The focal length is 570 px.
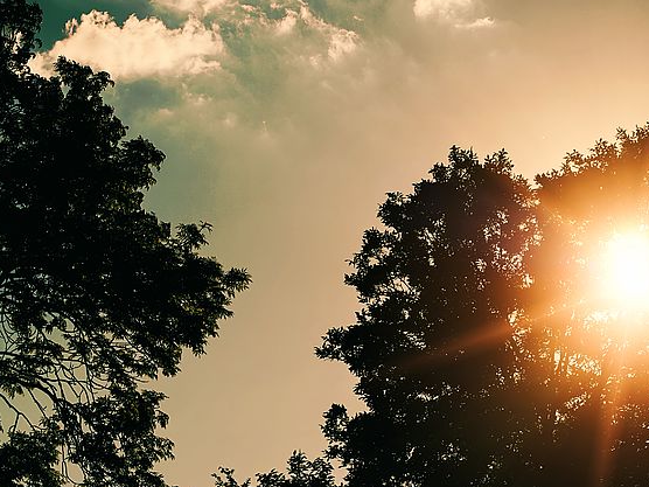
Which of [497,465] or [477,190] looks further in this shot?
[477,190]

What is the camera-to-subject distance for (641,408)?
1491 cm

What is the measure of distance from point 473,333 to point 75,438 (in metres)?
11.1

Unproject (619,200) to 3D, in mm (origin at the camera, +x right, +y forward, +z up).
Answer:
(9270, 17217, 1354)

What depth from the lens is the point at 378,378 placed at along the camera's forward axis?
16.9m

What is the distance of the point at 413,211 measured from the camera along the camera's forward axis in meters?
18.9

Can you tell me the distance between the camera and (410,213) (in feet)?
62.2

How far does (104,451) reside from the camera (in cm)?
1542

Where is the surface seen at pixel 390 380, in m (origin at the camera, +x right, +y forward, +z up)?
(1.96, 16.68, -3.98)

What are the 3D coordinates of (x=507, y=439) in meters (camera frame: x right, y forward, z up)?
(4.81, 14.84, -5.13)

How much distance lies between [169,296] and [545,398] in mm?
10529

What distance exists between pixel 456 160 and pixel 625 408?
920 cm

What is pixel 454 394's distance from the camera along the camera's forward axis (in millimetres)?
15796

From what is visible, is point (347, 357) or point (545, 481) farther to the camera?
point (347, 357)

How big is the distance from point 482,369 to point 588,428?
303cm

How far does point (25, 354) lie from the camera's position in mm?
16491

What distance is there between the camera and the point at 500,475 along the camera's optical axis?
14.7 meters

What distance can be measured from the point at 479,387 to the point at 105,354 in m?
10.3

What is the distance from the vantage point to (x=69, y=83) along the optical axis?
16.4 metres

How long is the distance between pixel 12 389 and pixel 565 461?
14.9 metres
